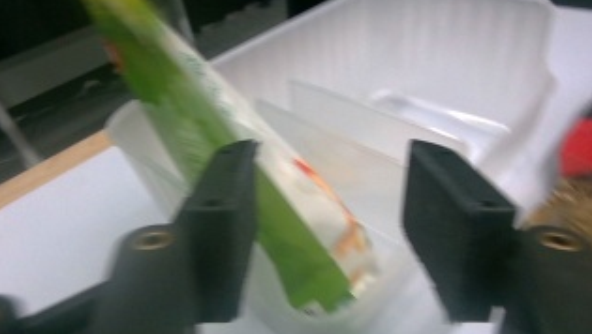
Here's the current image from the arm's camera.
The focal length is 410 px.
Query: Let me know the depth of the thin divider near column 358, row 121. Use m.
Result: Roughly 0.241 metres from the viewpoint.
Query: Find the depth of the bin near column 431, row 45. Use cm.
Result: Estimated at 30.8 centimetres.
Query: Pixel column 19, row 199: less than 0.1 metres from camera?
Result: No.
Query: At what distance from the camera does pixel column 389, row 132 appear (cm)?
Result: It's about 22.7 centimetres away.
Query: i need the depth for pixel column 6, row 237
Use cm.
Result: It's about 28.1 centimetres away.
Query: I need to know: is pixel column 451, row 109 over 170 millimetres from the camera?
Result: Yes.
